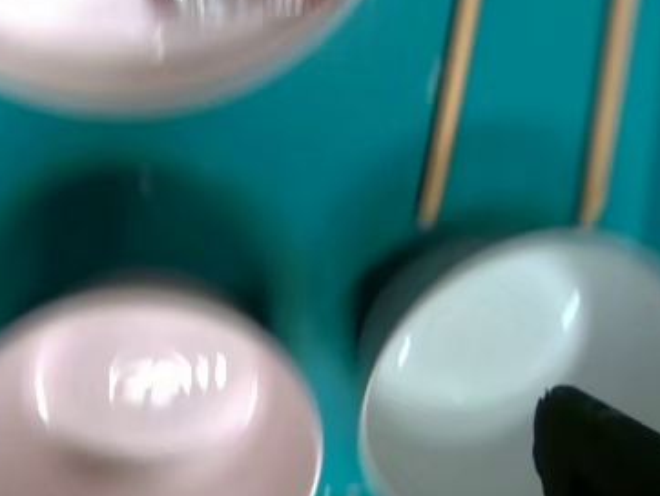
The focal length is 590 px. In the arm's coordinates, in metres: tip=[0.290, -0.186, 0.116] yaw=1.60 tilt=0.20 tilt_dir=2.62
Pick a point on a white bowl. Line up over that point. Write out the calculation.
White bowl: pixel (527, 354)
Going straight down, the gripper lands at: (226, 199)
Error right in the image ≈ 0.120 m
Error up in the image ≈ -0.067 m
Image right, in the arm's axes = (cos(yaw), sin(yaw)) = (cos(1.60), sin(1.60)) = (-0.029, 1.000)
Image up, in the arm's axes = (-sin(yaw), cos(yaw)) = (-1.000, -0.029)
Move = error right * image right + error up * image up = 0.120 * (-0.029, 1.000) + (-0.067) * (-1.000, -0.029) = (0.064, 0.122) m
New position = tip + move = (0.290, -0.186) + (0.064, 0.122) = (0.354, -0.064) m
Distance to move = sqrt(0.064^2 + 0.122^2) = 0.138 m
Lined up before moving (within 0.02 m)? 0.138 >= 0.02, so no
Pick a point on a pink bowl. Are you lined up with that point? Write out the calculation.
Pink bowl: pixel (135, 400)
Going straight down, the gripper lands at: (226, 199)
Error right in the image ≈ -0.034 m
Error up in the image ≈ -0.071 m
Image right, in the arm's axes = (cos(yaw), sin(yaw)) = (cos(1.60), sin(1.60)) = (-0.029, 1.000)
Image up, in the arm's axes = (-sin(yaw), cos(yaw)) = (-1.000, -0.029)
Move = error right * image right + error up * image up = -0.034 * (-0.029, 1.000) + (-0.071) * (-1.000, -0.029) = (0.072, -0.032) m
New position = tip + move = (0.290, -0.186) + (0.072, -0.032) = (0.362, -0.218) m
Distance to move = sqrt(0.072^2 + (-0.032)^2) = 0.079 m
Lined up (within 0.02 m)? 0.079 >= 0.02, so no
